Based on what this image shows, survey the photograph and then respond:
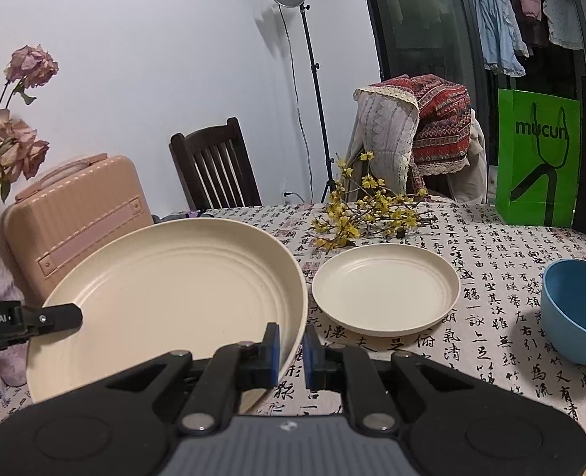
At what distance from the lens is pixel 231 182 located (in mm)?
1219

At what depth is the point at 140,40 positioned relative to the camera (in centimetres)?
75.2

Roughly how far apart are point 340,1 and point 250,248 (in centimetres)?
197.3

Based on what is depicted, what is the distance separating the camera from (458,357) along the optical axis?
28.5 cm

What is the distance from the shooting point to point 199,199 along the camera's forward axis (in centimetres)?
101.4

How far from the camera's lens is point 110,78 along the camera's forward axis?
2.223 feet

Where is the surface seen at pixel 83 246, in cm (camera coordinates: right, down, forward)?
(-38.3, 0.9, 47.1)

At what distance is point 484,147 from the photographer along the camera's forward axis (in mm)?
1063

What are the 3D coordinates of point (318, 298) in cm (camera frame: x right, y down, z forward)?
(3.4, 8.0, 40.4)

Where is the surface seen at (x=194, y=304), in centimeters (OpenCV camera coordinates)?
(-6.3, 4.2, 18.8)

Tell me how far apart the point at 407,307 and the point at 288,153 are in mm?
1656

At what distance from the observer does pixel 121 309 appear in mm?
187

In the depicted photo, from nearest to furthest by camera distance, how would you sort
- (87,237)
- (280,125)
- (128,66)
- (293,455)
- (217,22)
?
(293,455) < (87,237) < (128,66) < (217,22) < (280,125)

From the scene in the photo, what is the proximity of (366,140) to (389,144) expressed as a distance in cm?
13.8

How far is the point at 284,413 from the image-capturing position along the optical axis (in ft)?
0.88

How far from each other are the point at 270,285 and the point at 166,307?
7.1cm

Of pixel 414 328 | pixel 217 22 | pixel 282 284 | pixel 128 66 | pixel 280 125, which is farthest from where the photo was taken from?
pixel 280 125

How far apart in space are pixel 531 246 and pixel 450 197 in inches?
31.53

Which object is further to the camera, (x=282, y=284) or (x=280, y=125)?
(x=280, y=125)

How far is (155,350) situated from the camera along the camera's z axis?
16.4 cm

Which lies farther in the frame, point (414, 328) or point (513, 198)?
point (513, 198)

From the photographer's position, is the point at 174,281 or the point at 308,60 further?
the point at 308,60

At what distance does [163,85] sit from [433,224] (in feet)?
3.00
